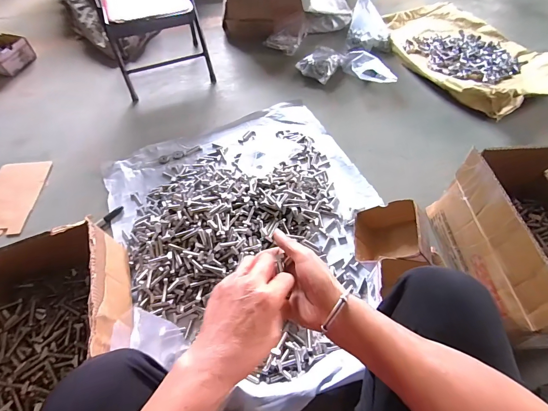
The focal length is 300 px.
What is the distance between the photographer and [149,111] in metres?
1.106

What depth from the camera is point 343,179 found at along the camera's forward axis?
34.81 inches

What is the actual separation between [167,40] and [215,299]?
1422mm

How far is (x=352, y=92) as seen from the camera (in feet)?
3.667

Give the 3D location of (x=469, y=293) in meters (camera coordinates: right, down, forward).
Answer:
(0.220, 0.098, 0.336)

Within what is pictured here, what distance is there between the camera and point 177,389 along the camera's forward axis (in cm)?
25.6

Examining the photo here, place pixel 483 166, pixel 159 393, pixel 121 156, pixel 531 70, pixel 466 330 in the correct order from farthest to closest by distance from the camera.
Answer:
pixel 531 70 > pixel 121 156 > pixel 483 166 > pixel 466 330 > pixel 159 393

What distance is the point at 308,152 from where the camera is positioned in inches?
37.02

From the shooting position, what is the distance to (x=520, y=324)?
0.521m

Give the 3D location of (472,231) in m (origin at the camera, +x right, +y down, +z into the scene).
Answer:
(0.421, 0.053, 0.628)

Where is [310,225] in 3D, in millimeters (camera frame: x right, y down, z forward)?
(98, 52, 800)

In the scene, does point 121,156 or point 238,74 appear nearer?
point 121,156

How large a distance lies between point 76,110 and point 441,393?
1.350m

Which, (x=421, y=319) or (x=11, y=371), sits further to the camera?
(x=11, y=371)

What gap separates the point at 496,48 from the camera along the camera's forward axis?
118.4 centimetres

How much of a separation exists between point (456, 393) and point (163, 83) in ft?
4.187

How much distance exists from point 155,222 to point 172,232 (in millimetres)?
66

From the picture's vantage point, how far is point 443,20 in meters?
1.338

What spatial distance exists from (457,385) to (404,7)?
72.58 inches

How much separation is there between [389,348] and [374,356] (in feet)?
0.059

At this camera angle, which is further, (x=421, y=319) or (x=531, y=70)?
(x=531, y=70)

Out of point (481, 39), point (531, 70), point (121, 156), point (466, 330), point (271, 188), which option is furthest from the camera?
point (481, 39)

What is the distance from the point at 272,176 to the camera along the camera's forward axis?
0.855 m
